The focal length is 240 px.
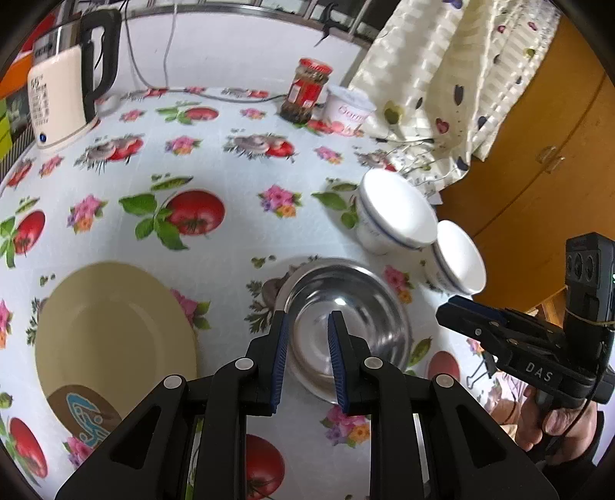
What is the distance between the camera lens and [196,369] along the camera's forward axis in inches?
5.39

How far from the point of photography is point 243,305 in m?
0.202

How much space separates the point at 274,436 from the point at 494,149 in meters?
1.133

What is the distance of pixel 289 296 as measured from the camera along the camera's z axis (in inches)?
7.21

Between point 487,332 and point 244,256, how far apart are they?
0.220 metres

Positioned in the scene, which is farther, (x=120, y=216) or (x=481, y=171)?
(x=481, y=171)

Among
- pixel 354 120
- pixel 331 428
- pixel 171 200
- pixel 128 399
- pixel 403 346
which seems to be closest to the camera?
pixel 128 399

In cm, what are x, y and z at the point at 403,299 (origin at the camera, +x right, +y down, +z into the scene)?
(12.0, 5.0, 27.1)

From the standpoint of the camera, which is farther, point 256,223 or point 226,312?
point 256,223

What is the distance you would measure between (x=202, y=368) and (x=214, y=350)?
0.019 m

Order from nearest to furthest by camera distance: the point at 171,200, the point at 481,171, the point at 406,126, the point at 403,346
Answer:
the point at 403,346 → the point at 171,200 → the point at 406,126 → the point at 481,171

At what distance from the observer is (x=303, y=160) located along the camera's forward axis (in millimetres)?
353

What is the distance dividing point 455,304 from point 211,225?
249 mm

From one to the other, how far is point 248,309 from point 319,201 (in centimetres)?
17.7

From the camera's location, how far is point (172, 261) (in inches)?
7.78

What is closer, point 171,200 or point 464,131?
point 171,200

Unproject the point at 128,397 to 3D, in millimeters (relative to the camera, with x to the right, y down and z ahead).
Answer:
(-130, 102, 114)

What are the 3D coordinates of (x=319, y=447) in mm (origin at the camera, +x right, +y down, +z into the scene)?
(12, 161, 154)

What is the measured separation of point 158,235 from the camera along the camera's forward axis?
205mm

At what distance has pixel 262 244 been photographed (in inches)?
9.59

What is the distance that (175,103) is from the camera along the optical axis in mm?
345

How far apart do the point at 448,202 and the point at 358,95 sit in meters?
0.735

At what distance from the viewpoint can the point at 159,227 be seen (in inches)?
8.25
